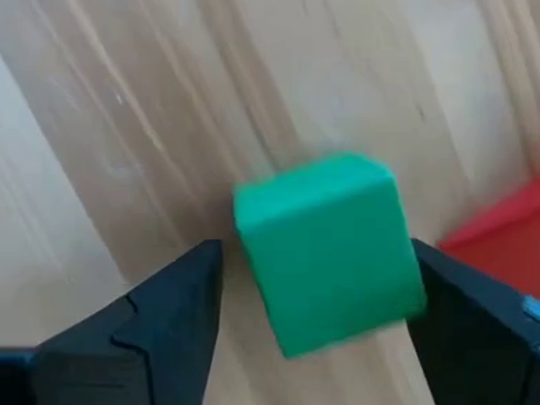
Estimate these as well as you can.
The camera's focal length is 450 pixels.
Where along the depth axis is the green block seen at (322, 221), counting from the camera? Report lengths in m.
0.085 m
